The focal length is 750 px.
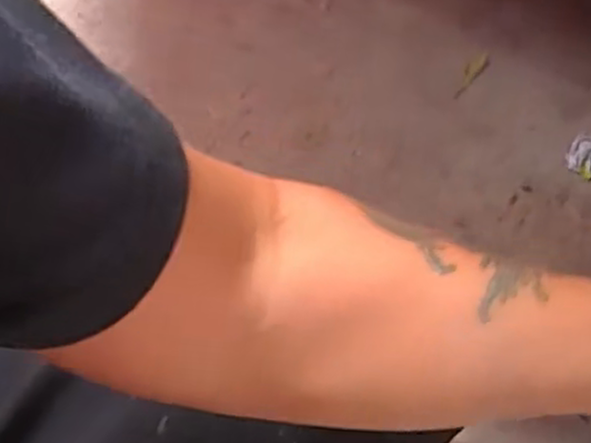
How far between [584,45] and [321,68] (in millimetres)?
359

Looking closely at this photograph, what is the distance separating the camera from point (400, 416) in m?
0.299

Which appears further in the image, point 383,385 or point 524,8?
point 524,8

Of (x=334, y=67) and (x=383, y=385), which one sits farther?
(x=334, y=67)

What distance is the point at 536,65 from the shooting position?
92.5 centimetres

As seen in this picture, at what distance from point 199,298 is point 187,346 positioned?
0.070 feet

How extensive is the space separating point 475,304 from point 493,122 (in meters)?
0.673

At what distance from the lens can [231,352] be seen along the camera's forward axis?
0.277 meters

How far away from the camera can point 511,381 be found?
0.294 m

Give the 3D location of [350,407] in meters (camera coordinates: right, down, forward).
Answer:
(0.022, 0.074, 0.293)

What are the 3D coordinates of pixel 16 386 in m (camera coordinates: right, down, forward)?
(-0.136, 0.084, 0.406)

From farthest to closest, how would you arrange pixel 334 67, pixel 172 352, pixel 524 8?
pixel 334 67 > pixel 524 8 > pixel 172 352

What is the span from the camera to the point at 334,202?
0.306 meters

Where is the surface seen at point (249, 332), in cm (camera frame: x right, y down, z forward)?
(-1.5, 4.0, 27.5)

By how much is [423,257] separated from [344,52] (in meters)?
0.799

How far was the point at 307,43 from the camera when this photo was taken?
3.557 ft

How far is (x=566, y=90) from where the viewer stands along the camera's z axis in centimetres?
87.9

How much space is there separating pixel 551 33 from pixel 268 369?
788 mm

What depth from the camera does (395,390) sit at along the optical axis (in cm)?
28.8

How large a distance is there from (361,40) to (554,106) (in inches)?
11.87

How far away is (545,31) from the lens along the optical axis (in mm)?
932

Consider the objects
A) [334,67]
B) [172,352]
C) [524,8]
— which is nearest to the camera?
[172,352]
